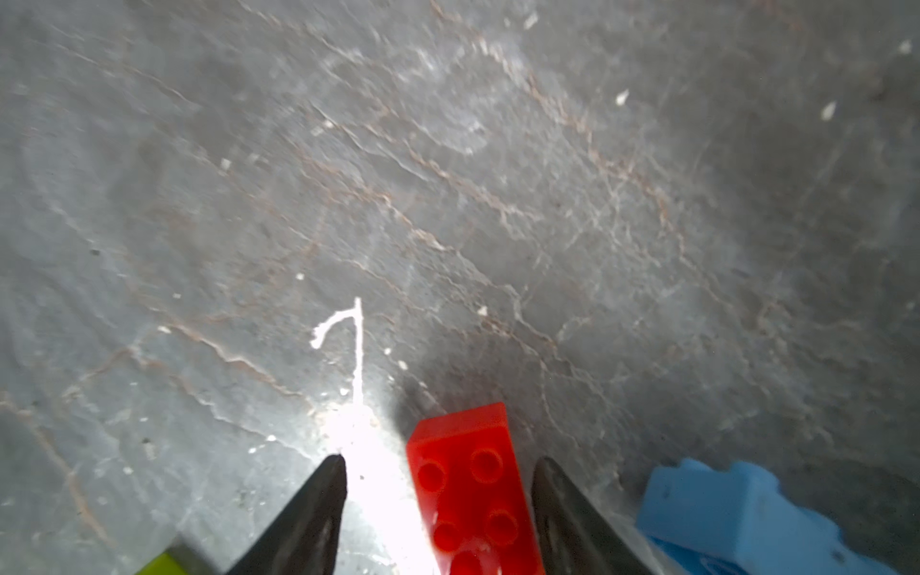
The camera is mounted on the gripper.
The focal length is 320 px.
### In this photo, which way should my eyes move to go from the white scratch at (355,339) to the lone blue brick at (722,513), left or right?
right

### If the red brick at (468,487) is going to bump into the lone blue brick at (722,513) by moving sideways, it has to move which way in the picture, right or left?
right

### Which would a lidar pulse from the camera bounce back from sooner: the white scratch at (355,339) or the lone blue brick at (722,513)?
the lone blue brick

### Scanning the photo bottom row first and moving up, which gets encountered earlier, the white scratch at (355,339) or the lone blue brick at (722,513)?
the lone blue brick

